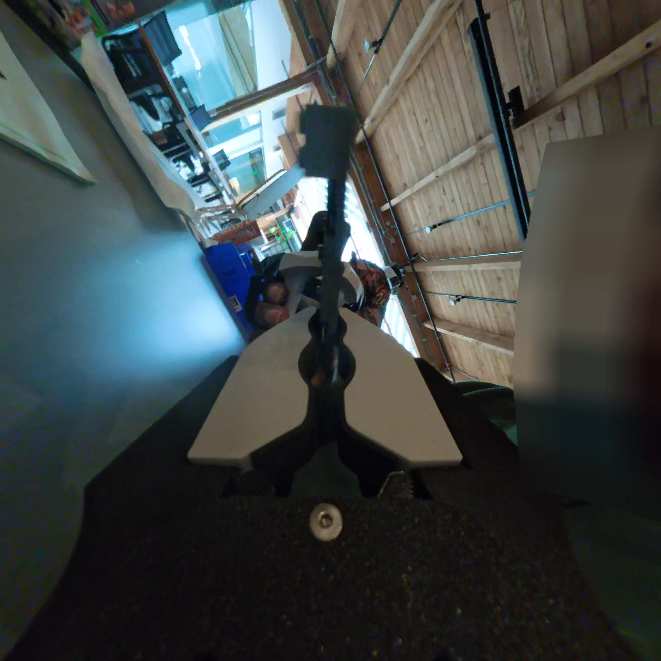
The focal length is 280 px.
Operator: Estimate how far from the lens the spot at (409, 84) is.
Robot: Estimated at 3541 millimetres.
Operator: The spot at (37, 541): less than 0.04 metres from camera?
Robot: no
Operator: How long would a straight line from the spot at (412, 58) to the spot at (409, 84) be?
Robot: Straight line: 417 millimetres.
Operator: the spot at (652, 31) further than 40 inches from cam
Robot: yes
